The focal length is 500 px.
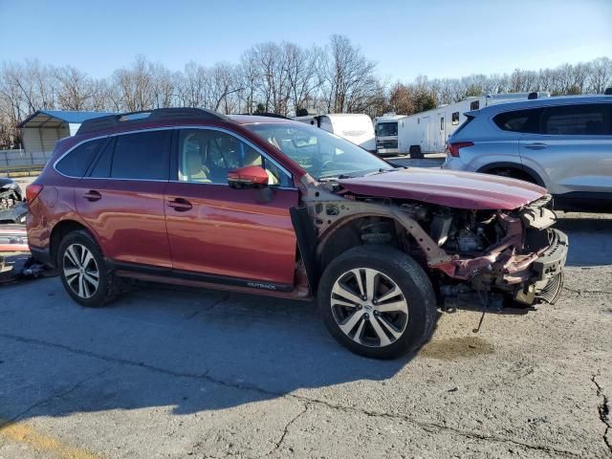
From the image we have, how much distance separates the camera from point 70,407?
128 inches

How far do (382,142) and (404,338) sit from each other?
28441 mm

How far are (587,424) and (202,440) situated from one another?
7.01 ft

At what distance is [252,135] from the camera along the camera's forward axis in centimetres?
418

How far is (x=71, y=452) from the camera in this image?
2.78 metres

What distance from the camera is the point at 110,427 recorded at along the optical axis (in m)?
3.00

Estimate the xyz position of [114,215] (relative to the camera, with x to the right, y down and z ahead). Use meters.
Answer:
(-1.86, -0.13, 4.84)

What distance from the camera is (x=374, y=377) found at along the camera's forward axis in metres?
3.39

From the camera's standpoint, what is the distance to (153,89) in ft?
231

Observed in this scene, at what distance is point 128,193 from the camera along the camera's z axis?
15.5 feet

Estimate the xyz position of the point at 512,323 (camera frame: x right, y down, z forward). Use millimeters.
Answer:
(1723, 787, 4176)

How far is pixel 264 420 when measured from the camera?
2979 millimetres

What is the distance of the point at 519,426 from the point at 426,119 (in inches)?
1033

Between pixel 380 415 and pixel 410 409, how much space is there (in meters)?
0.19

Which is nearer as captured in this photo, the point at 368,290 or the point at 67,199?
the point at 368,290

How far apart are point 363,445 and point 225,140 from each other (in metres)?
2.74

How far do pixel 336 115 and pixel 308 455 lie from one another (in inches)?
667

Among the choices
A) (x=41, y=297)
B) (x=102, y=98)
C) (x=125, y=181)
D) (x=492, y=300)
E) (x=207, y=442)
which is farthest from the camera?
(x=102, y=98)

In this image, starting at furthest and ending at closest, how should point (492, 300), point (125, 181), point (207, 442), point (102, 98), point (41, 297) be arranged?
point (102, 98) > point (41, 297) > point (125, 181) > point (492, 300) > point (207, 442)

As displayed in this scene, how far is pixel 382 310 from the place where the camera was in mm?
3525

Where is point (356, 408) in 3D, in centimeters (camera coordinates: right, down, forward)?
(31, 109, 304)

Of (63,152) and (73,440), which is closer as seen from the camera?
(73,440)

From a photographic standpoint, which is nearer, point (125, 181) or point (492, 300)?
point (492, 300)
